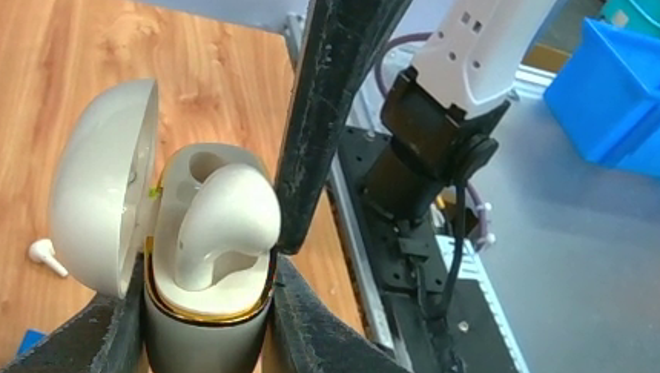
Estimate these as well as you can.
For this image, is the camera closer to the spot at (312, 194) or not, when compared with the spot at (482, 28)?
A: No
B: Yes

B

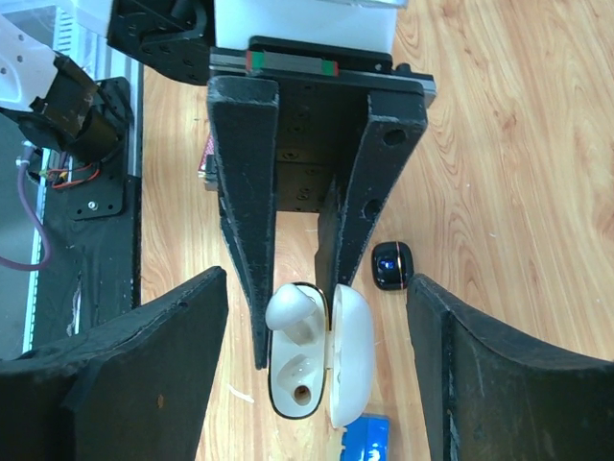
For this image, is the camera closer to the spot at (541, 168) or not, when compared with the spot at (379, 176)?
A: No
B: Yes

A

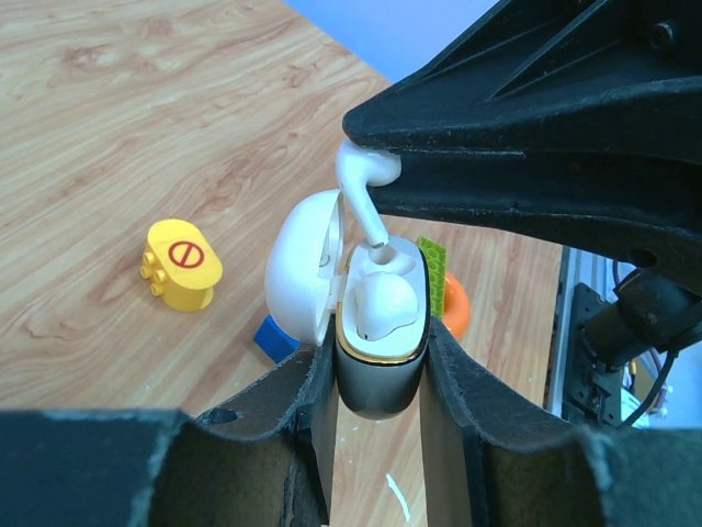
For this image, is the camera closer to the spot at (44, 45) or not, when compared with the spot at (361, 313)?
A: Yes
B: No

B

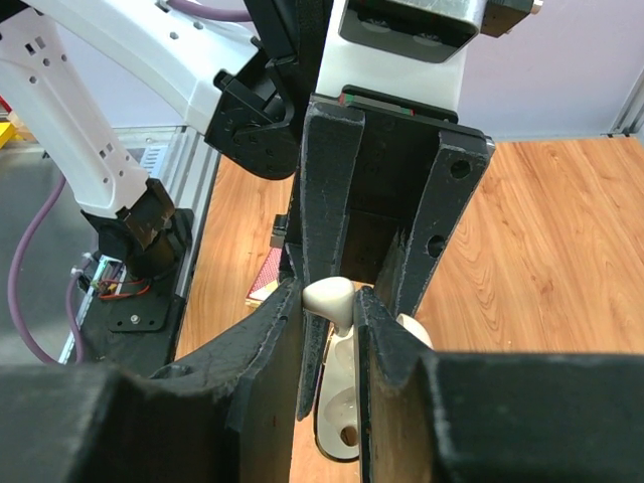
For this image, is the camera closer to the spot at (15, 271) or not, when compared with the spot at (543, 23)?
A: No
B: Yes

B

